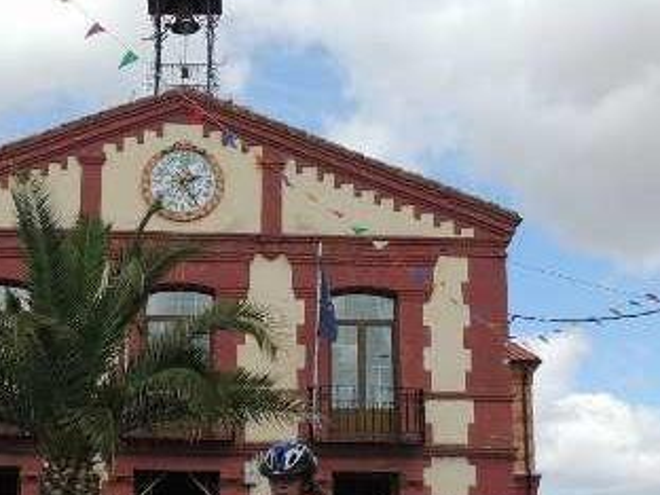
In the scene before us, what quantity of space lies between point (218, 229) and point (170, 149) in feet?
6.38

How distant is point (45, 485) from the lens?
48.1ft

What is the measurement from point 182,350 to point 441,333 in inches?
463

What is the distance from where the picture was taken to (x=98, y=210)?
2593cm

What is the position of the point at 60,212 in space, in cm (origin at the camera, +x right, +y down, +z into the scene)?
(-534, -70, 2600)

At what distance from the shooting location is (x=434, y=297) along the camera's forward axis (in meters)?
26.8

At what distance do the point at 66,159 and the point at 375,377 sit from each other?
7569 mm

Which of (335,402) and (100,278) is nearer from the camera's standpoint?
(100,278)

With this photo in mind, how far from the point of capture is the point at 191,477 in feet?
83.9

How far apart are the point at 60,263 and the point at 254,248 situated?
11556 mm

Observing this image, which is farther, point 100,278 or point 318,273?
point 318,273

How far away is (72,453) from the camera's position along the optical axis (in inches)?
580

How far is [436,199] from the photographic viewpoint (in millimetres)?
27281

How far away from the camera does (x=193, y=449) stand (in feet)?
82.7

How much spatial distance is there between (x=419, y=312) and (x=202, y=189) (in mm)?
5000

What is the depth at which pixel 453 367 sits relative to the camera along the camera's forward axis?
2642 cm

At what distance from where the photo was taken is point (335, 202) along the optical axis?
27004mm

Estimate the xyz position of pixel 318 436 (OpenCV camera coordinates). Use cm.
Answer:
(-23, 362, 2532)

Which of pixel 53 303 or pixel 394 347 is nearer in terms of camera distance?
pixel 53 303

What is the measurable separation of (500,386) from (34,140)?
10.4 metres

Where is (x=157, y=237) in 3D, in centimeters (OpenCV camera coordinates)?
(-328, -18, 2508)
